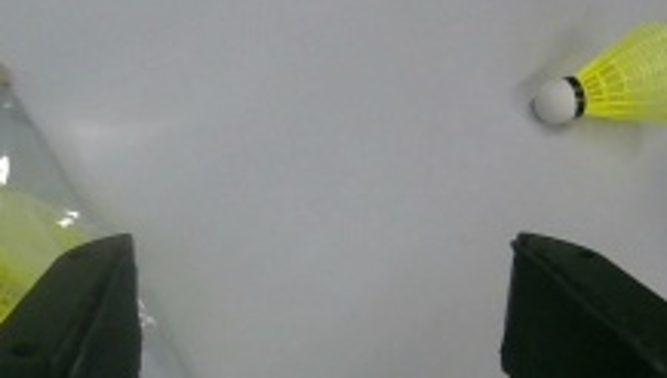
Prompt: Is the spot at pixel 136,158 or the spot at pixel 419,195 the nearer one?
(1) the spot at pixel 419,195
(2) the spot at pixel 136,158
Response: (2) the spot at pixel 136,158

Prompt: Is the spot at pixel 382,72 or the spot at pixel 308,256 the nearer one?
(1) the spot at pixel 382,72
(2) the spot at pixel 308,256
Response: (2) the spot at pixel 308,256

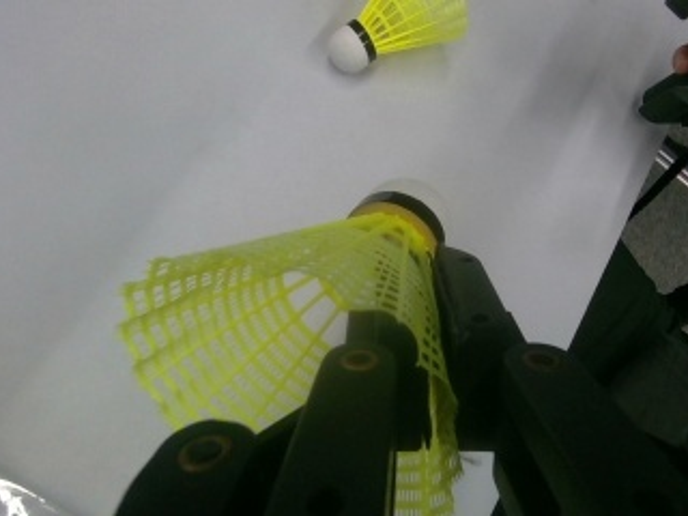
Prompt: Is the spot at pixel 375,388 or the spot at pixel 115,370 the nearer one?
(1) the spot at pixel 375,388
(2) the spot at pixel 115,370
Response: (1) the spot at pixel 375,388

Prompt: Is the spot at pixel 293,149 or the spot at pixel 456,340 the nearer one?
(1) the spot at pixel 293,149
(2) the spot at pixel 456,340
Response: (2) the spot at pixel 456,340

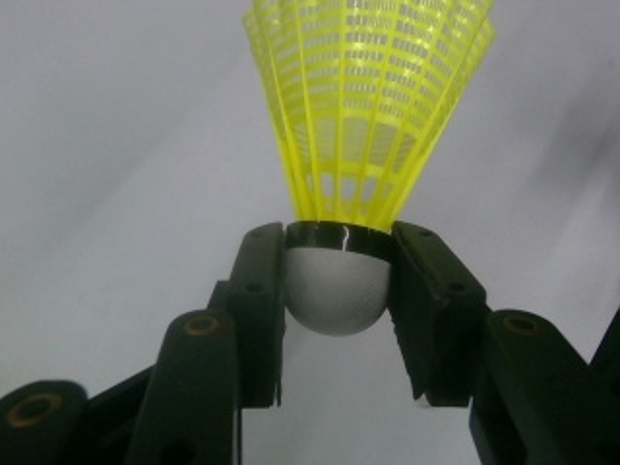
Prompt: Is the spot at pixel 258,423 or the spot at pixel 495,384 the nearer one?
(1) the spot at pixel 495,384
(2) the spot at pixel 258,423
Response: (1) the spot at pixel 495,384

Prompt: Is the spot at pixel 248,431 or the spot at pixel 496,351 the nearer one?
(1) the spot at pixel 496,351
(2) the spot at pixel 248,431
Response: (1) the spot at pixel 496,351

